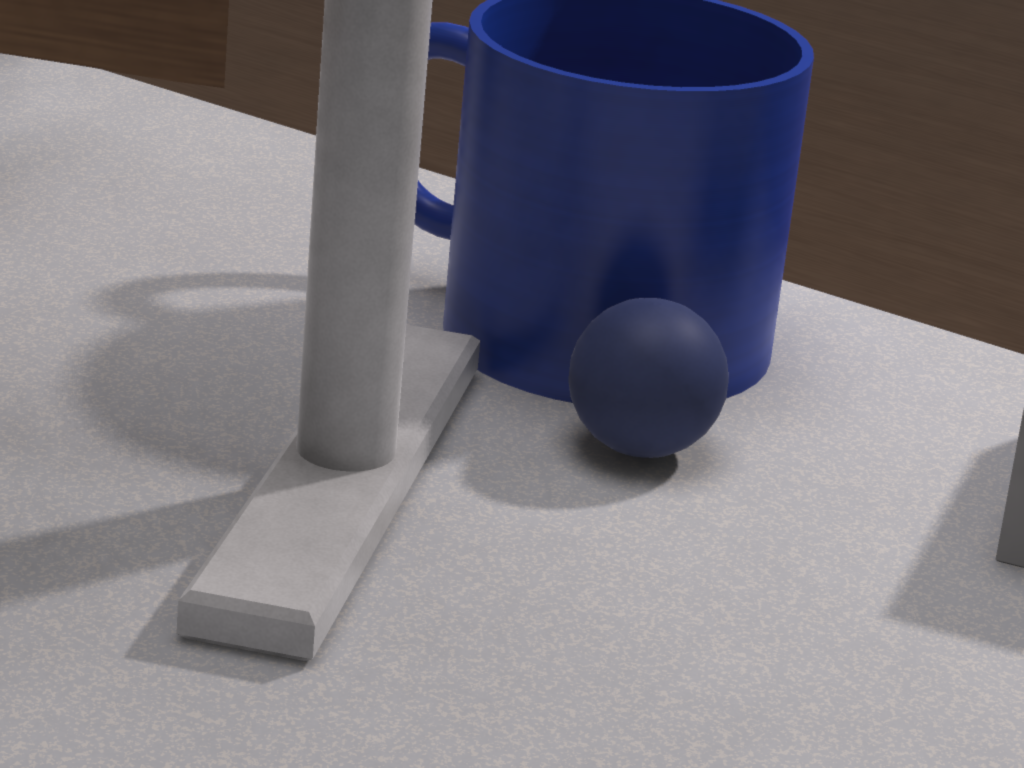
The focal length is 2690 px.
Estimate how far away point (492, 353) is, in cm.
70.8
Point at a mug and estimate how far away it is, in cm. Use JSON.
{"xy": [618, 175], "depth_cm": 67.4}
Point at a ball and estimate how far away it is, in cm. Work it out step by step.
Pixel: (648, 377)
Opposite edges: (619, 304), (678, 451)
Apparent size = √((678 − 619)² + (451 − 304)²) = 158 px
Actual size ≈ 3.9 cm
Distance = focal length × actual size / apparent size = 2690 × 3.9 / 158 = 66.4 cm
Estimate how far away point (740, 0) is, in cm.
412.6
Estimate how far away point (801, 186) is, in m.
3.38
